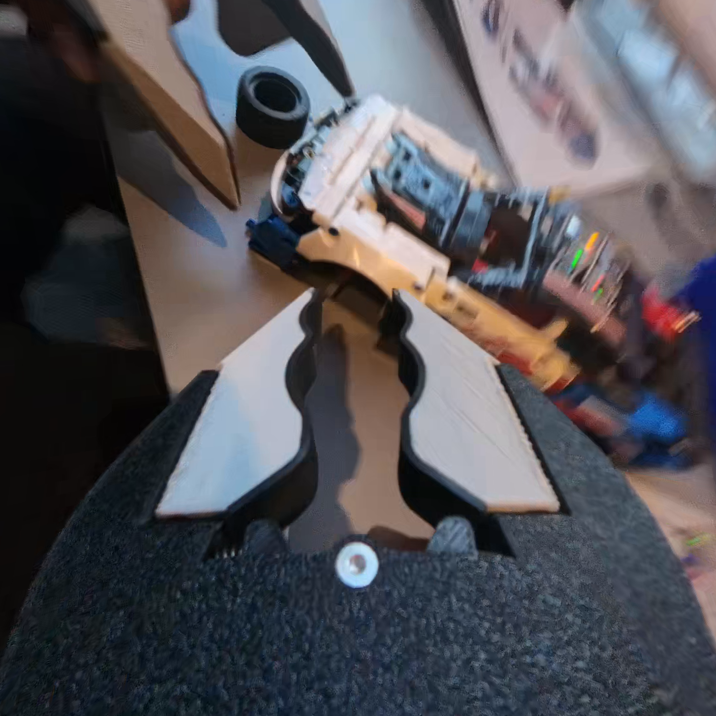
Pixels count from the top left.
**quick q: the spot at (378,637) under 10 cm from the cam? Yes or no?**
yes

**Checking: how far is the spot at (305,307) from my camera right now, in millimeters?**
Estimated at 121 mm.

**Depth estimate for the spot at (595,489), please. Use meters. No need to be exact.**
Approximately 0.07 m.

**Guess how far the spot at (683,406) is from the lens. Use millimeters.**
Its depth is about 207 mm.

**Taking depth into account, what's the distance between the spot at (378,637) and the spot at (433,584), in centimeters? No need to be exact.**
About 1 cm, straight-line.

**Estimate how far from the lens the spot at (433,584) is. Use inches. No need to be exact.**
Maybe 2 in.

